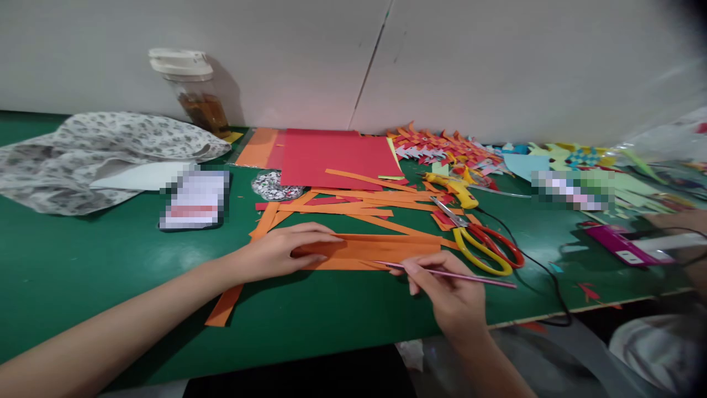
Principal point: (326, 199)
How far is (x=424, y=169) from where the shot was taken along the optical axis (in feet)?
1.492

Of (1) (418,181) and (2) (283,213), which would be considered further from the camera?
(1) (418,181)

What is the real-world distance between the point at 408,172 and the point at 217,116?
48.1 cm

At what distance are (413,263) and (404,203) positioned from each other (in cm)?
18.8

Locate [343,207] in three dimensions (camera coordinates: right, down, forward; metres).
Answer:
(0.031, 0.019, 0.316)

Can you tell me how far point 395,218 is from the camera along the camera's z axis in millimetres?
319

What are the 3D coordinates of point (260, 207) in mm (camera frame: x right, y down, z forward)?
(-113, 15, 292)

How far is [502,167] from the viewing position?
0.508 meters

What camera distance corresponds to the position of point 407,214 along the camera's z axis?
12.94 inches

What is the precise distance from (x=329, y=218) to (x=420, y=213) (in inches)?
7.17

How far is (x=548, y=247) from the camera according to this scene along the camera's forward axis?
1.076ft

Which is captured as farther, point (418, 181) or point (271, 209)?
point (418, 181)

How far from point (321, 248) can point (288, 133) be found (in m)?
0.424

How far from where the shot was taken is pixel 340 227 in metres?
0.287

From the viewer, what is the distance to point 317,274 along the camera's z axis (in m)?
0.230

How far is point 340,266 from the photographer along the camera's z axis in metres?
0.240

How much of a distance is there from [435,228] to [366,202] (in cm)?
13.8

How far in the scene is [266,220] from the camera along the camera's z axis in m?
0.277

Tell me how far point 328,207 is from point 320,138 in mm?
298

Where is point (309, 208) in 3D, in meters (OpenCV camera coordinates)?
(-0.030, 0.019, 0.306)
